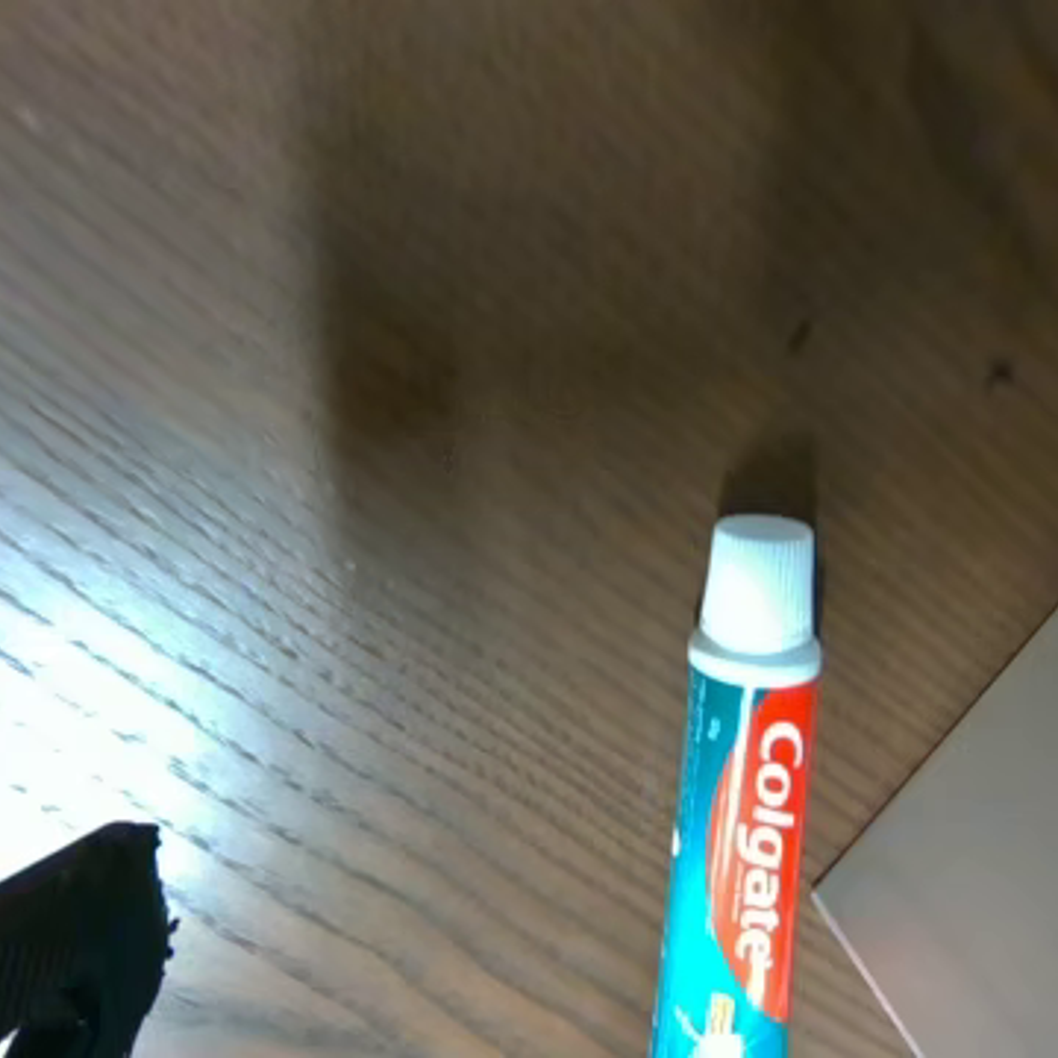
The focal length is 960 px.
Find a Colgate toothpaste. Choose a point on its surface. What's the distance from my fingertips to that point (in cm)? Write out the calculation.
Where the fingertips would meet: at (591, 869), depth ≈ 9.5 cm
Colgate toothpaste: at (727, 909), depth ≈ 15.9 cm
Forward = object depth - fingertip depth = 15.9 - 9.5 = 6.4 cm
Right of the fingertips ≈ 2.2 cm
Down from the fingertips ≈ 3.0 cm
Straight-line distance = sqrt(forward^2 + right^2 + down^2) = sqrt(6.4^2 + 2.2^2 + 3.0^2) = 7.4 cm
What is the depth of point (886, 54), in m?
0.149
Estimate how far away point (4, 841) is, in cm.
15.3
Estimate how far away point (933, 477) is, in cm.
16.9
